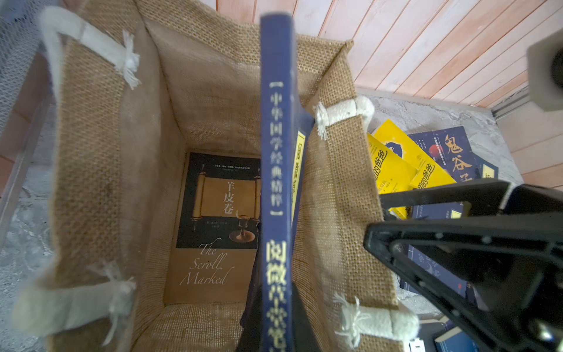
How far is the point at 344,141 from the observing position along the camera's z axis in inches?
5.83

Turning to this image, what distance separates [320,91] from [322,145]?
0.043m

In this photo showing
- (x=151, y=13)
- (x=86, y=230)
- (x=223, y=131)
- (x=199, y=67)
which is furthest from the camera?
(x=223, y=131)

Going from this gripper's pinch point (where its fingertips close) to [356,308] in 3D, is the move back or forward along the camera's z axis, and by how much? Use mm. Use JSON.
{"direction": "forward", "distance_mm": 31}

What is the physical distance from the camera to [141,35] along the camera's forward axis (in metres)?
0.146

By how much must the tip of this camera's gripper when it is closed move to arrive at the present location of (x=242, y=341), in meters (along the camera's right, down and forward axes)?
(-0.011, -0.003, -0.033)

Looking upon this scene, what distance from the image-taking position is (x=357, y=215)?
136mm

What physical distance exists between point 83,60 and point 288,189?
0.471ft

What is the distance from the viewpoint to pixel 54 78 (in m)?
0.107

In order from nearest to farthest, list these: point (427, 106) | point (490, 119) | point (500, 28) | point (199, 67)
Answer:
point (199, 67), point (500, 28), point (427, 106), point (490, 119)

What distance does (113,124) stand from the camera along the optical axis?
12.7 centimetres

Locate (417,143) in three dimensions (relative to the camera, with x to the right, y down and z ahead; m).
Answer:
(0.330, -0.079, 0.461)

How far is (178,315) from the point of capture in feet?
0.718

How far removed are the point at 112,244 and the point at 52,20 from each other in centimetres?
12.2

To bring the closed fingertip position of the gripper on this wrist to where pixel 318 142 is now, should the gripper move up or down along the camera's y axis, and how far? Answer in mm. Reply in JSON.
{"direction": "up", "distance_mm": 79}

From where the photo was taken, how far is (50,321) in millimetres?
89

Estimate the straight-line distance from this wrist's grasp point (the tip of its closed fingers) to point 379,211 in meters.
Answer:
0.083

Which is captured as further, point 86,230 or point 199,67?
point 199,67

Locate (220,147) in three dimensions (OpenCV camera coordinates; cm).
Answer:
(-8.6, -4.8, 30.5)

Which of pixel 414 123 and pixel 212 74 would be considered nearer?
pixel 212 74

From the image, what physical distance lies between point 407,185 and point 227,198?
346 mm

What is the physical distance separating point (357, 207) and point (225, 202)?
20.3 cm

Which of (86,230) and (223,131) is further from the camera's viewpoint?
(223,131)

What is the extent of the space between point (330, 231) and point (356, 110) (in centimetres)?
8.7

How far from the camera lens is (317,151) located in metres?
0.163

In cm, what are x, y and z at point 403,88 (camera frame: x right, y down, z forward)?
(34.8, -23.5, 53.8)

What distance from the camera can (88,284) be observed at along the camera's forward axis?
108mm
